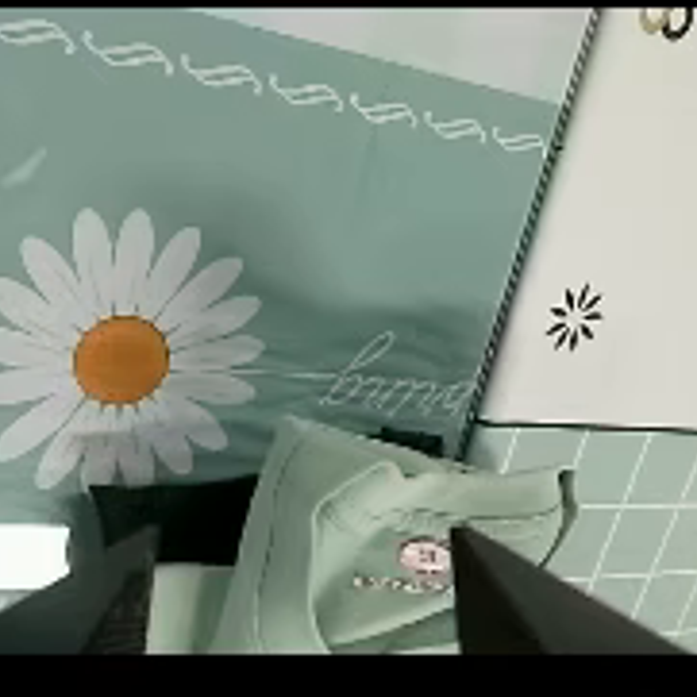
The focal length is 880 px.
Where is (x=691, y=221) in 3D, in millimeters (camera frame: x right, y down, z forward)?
(177, -66, 472)

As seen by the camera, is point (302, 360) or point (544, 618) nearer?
point (544, 618)

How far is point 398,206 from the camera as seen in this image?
1.259ft

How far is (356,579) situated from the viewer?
358 millimetres

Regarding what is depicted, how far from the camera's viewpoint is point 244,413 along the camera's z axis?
383 mm

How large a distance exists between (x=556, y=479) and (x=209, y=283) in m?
0.189

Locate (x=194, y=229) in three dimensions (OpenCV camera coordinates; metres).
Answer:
(-0.060, -0.047, 0.344)

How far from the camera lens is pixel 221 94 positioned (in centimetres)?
33.1

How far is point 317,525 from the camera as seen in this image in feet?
1.004

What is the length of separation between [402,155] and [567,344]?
14.8 cm

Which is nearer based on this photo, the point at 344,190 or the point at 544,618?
the point at 544,618

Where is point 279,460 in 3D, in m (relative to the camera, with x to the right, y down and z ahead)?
(-0.025, 0.041, 0.319)

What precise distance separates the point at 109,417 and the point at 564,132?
0.239 meters

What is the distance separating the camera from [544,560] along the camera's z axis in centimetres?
42.7

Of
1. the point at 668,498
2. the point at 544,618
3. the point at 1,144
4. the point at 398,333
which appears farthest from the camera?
the point at 668,498

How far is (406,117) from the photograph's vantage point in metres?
0.371

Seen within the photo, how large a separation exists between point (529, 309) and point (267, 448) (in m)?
0.148

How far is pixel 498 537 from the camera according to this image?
15.81 inches

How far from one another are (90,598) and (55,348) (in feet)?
0.660

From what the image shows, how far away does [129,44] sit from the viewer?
30.9cm

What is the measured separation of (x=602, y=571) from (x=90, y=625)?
0.468 meters

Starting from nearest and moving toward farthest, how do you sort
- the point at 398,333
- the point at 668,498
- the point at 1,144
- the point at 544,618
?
the point at 544,618 → the point at 1,144 → the point at 398,333 → the point at 668,498
